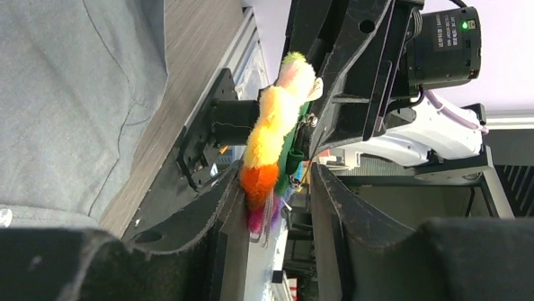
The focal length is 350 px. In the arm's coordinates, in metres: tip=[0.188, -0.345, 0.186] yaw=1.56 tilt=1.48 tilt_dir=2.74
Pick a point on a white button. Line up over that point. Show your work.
White button: pixel (4, 213)
Spot straight below the gripper: (280, 167)
Offset right in the picture ≈ 0.017 m (measured parallel to the ground, though from here the point appears left of the landing spot)
Offset up in the picture ≈ -0.016 m
Picture right, in the arm's axes = (cos(yaw), sin(yaw)) = (cos(1.56), sin(1.56)) = (0.011, 1.000)
Picture up, in the arm's axes = (-sin(yaw), cos(yaw)) = (-1.000, 0.011)
Move = offset right × picture right + offset up × picture up = 0.017 × (0.011, 1.000) + (-0.016) × (-1.000, 0.011) = (0.016, 0.017) m
Goal = tip + move = (0.188, -0.345) + (0.016, 0.017) = (0.204, -0.328) m
Distance to move = √(0.016² + 0.017²) = 0.023 m
Already lined up (within 0.02 m)? 0.023 ≥ 0.02, so no
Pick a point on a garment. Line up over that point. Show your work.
Garment: pixel (84, 75)
Spot straight below the gripper: (280, 167)
Offset right in the picture ≈ 0.060 m (measured parallel to the ground, though from here the point appears left of the landing spot)
Offset up in the picture ≈ 0.087 m
Picture right, in the arm's axes = (cos(yaw), sin(yaw)) = (cos(1.56), sin(1.56)) = (0.011, 1.000)
Picture up, in the arm's axes = (-sin(yaw), cos(yaw)) = (-1.000, 0.011)
Move = offset right × picture right + offset up × picture up = 0.060 × (0.011, 1.000) + 0.087 × (-1.000, 0.011) = (-0.086, 0.061) m
Goal = tip + move = (0.188, -0.345) + (-0.086, 0.061) = (0.102, -0.284) m
Distance to move = √((-0.086)² + 0.061²) = 0.105 m
Already lined up (within 0.02 m)? 0.105 ≥ 0.02, so no
